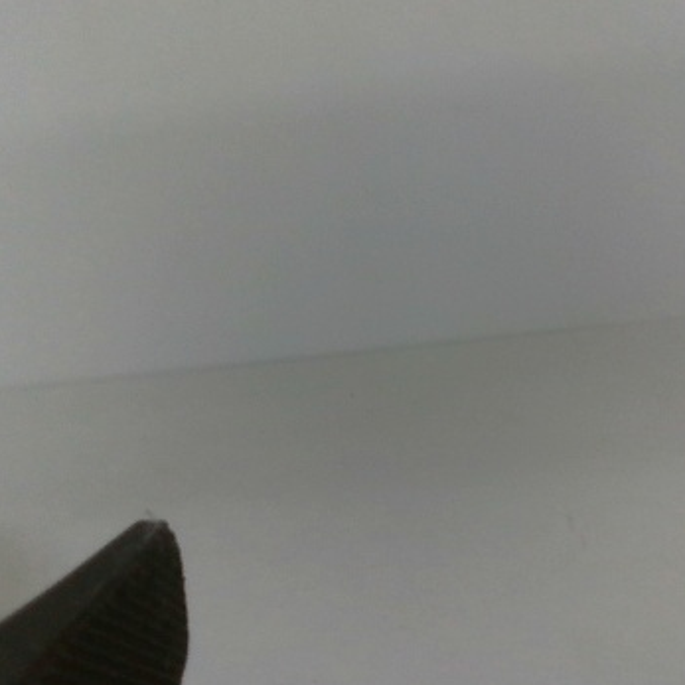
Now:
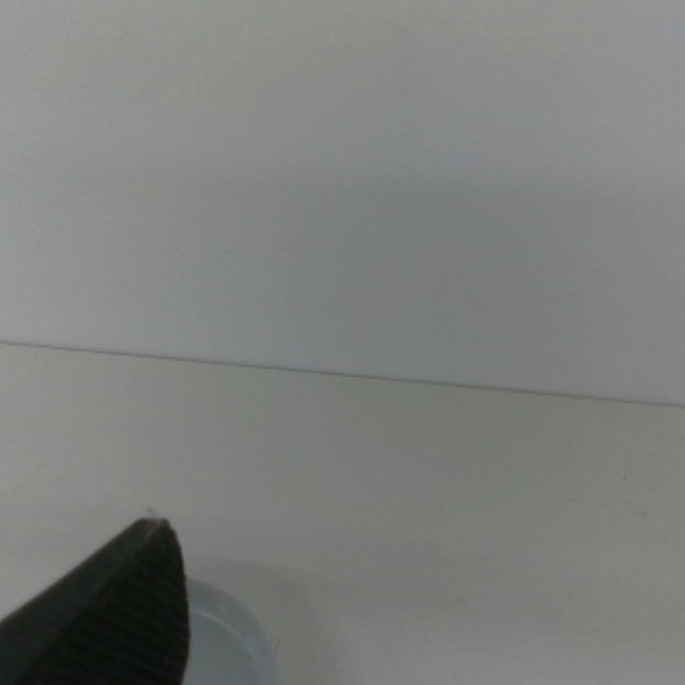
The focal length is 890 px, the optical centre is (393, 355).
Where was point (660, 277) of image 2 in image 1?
[344, 202]
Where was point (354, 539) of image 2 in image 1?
[74, 476]
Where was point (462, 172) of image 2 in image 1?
[150, 120]
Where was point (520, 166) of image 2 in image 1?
[198, 107]
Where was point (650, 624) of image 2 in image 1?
[370, 473]
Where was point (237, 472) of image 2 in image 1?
out of view
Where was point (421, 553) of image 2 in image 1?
[144, 472]
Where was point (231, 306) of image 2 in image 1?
out of view
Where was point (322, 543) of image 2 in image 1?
[39, 485]
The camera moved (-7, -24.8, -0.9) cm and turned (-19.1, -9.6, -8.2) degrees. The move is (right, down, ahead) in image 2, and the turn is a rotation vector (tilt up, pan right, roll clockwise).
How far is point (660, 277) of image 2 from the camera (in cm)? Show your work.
Same point in image 1: (344, 202)
Lens distortion: small
Corrected for the turn = (344, 202) rotated by (19.1, 9.6, 8.2) degrees = (547, -132)
Shift in y = -132 - 277 = -409 px
Pixels from centre = -132 - 355 = -487 px
Depth = (focal length * move down - pixels from centre * move ahead) / shift = (890 * (-24.8) - (-487) * (-0.9)) / (-409) = (-22072 - 438.3) / (-409) = -22510.3 / (-409) = 55.0 cm
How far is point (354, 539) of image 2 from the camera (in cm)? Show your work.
Same point in image 1: (74, 476)
Lens distortion: small
Corrected for the turn = (74, 476) rotated by (19.1, 9.6, 8.2) degrees = (238, 142)
Shift in y = 142 - 539 = -397 px
Pixels from centre = 142 - 355 = -213 px
Depth = (focal length * move down - pixels from centre * move ahead) / shift = (890 * (-24.8) - (-213) * (-0.9)) / (-397) = (-22072 - 191.7) / (-397) = -22263.7 / (-397) = 56.1 cm
